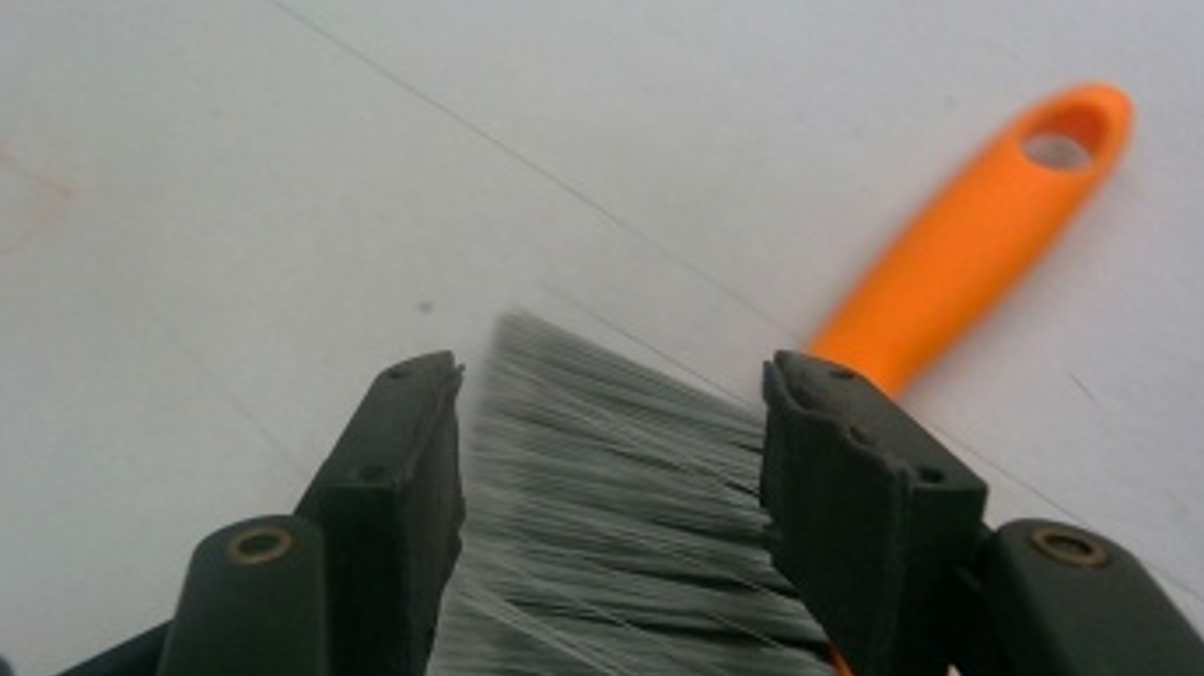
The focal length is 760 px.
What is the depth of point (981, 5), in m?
0.211
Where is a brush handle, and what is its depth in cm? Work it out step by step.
Position in the image: (981, 232)
Opposite edges: (939, 197), (1021, 274)
Apparent size = √((1021 − 939)² + (274 − 197)²) = 112 px
Physical size ≈ 2.4 cm
Distance from the camera = focal length × physical size ÷ apparent size = 760 × 2.4 ÷ 112 = 16.3 cm
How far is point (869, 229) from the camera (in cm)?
17.7
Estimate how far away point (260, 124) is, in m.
0.211
